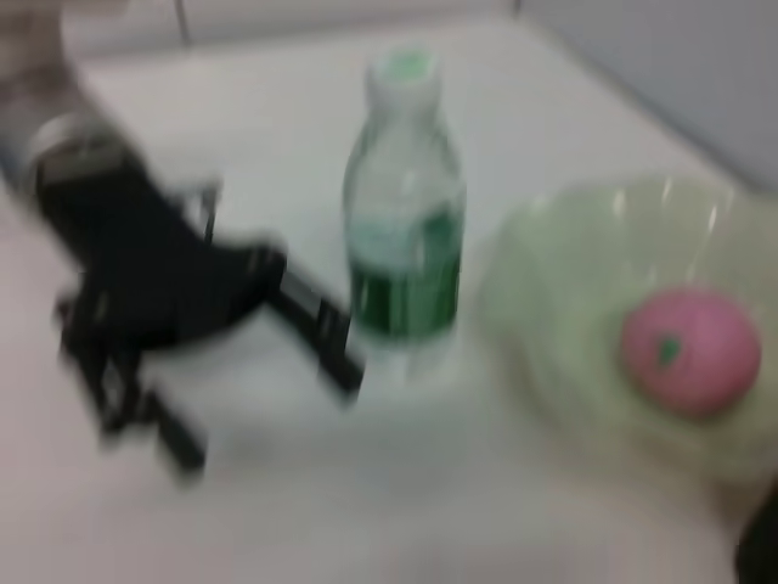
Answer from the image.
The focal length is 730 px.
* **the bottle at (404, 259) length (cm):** 14.1
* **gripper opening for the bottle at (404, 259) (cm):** 5.8
